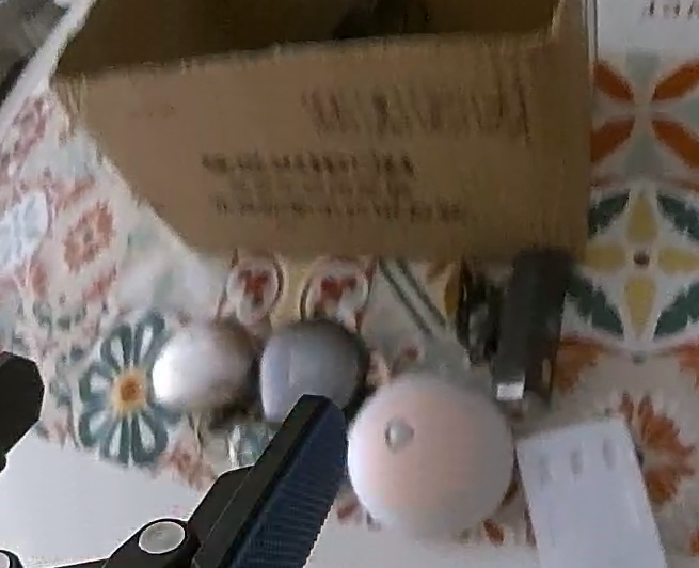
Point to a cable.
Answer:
[478,314]

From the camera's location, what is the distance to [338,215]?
0.308 meters

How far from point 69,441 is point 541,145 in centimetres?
32.1

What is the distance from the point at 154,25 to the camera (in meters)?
0.337

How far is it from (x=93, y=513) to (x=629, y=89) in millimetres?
398

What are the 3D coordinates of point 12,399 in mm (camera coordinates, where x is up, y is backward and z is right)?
(-27, -139, -81)

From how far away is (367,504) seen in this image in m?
0.268

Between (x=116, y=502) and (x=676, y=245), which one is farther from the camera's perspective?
(x=116, y=502)

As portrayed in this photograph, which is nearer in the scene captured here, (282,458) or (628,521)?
(282,458)

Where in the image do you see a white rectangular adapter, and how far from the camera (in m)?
(604, 516), 0.236 m

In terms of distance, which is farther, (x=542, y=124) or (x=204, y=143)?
(x=204, y=143)

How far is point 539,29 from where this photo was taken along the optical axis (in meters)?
0.344

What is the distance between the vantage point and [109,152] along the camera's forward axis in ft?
1.011

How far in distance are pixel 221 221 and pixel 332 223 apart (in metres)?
0.068

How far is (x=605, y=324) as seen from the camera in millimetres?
290

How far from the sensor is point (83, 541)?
33.7cm

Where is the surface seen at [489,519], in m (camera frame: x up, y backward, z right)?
(-0.103, -0.269, 0.056)

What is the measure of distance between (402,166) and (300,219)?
0.268 feet

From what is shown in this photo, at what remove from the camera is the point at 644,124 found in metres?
0.333
